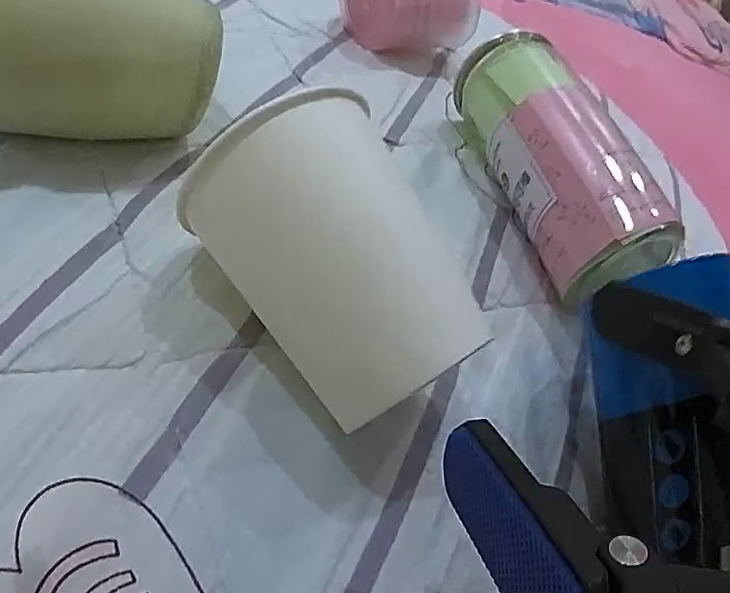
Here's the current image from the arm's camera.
Prompt: If you measured from the camera, would the spot at x=102, y=234 or the white paper cup at x=328, y=251 be closer?
Response: the white paper cup at x=328, y=251

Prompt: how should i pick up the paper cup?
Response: gently, without squeezing the sides

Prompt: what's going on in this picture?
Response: a plain white cup lies on its side on a pale cloth with purple-grey stripes, with a pink and green can, a green object and a pink item around it and a gripper reaching in from the right.

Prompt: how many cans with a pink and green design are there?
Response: just one

